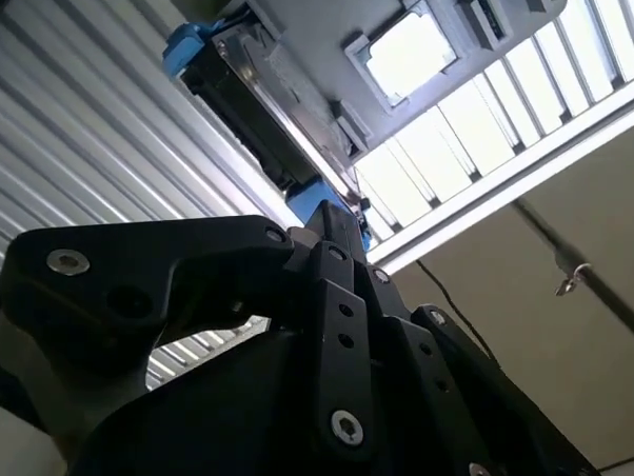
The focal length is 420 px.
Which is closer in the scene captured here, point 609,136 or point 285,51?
point 285,51

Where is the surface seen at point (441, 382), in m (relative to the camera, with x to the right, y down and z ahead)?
(0.025, 0.029, 0.083)

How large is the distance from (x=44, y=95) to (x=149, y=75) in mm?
82

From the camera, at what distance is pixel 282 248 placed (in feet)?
0.347

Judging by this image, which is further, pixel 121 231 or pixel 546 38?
pixel 546 38

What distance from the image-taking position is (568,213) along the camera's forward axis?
1.845 feet

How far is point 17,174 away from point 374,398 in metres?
0.377

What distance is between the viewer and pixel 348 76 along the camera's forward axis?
0.294 metres

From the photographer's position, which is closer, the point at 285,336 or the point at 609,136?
the point at 285,336

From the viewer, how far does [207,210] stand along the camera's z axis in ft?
1.184

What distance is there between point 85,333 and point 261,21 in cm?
24.8

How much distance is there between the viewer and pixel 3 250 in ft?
1.248

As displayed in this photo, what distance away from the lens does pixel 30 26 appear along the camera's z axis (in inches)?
11.19

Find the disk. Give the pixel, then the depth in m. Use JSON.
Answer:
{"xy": [252, 105], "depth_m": 0.166}

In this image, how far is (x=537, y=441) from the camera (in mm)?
80

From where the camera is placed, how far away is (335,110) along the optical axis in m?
0.301

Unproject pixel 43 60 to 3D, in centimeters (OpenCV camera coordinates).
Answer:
(-19.5, -12.6, 29.5)

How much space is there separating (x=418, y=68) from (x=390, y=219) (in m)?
0.131
